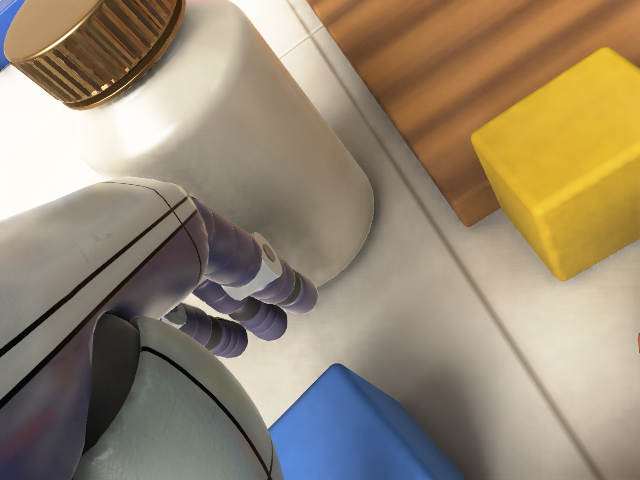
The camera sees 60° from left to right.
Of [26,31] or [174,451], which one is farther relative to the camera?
[26,31]

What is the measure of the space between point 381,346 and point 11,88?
50.2 cm

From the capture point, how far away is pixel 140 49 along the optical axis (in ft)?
0.500

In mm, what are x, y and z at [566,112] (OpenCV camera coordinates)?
(73, -38, 164)

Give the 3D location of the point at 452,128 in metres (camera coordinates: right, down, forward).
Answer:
(0.053, -0.045, 0.221)

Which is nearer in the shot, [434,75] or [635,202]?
[635,202]

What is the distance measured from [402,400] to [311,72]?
19.8 cm

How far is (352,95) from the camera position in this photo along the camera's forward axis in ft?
0.955

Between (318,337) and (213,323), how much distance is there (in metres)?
0.050

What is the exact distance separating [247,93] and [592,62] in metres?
0.106

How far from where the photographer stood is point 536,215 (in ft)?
0.512

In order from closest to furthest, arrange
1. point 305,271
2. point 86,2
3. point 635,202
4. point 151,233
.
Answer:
point 151,233, point 86,2, point 635,202, point 305,271

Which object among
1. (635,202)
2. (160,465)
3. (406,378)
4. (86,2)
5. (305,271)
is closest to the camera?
(160,465)

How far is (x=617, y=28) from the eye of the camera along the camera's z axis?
8.10 inches

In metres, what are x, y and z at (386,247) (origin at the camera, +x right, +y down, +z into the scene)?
(0.028, 0.003, 0.234)

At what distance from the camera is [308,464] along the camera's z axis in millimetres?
151

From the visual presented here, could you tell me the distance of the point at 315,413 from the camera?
15.7cm

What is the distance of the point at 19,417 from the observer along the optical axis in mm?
59

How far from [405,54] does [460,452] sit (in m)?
0.173

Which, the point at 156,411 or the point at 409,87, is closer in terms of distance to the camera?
the point at 156,411

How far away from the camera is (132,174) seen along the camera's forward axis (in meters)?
0.171

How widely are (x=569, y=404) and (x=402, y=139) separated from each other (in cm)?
13.7

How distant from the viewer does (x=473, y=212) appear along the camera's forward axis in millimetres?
212
